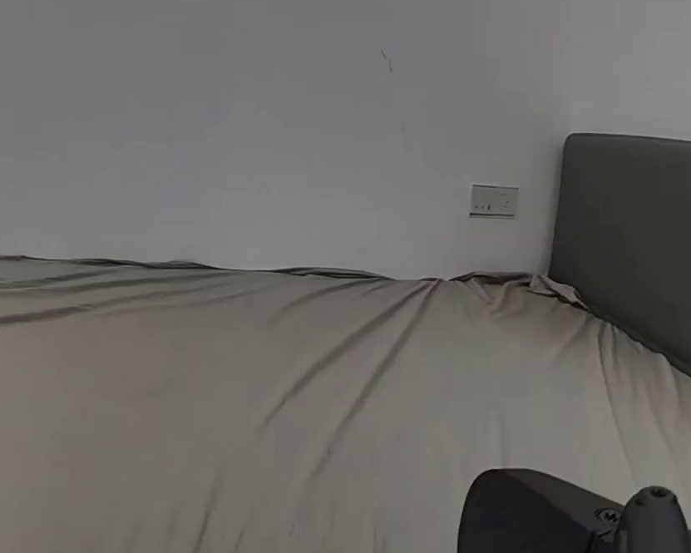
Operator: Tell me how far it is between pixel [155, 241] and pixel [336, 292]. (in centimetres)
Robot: The distance separating pixel [155, 241] and pixel [336, 292] is roughly 55.7 centimetres.
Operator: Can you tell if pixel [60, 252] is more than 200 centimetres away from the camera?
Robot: No
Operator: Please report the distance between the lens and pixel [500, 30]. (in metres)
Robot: In this image, the depth of pixel [500, 30] is roughly 1.358 metres.
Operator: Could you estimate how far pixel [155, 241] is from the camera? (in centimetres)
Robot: Looking through the camera, pixel [155, 241] is about 131.9 centimetres away.
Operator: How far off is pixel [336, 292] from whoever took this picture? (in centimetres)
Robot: The z-distance from the camera to pixel [336, 292] is 129.4 centimetres.
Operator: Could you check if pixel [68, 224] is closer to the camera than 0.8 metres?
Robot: No
